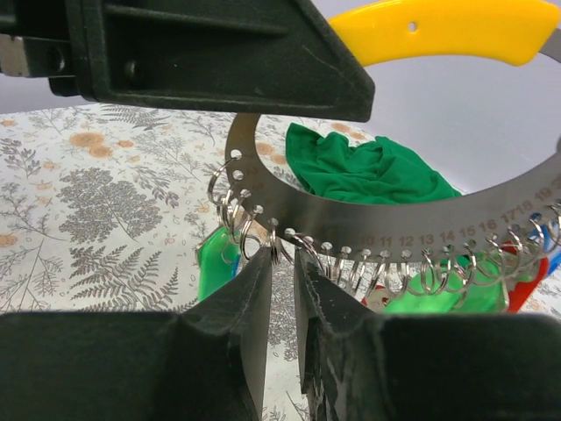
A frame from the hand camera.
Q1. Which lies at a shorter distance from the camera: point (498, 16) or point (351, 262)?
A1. Point (498, 16).

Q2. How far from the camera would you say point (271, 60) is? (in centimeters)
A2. 10.2 centimetres.

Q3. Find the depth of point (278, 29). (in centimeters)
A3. 9.8 centimetres.

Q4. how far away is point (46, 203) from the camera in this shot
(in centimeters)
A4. 38.9 centimetres.

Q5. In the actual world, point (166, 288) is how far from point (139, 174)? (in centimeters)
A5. 19.8 centimetres.

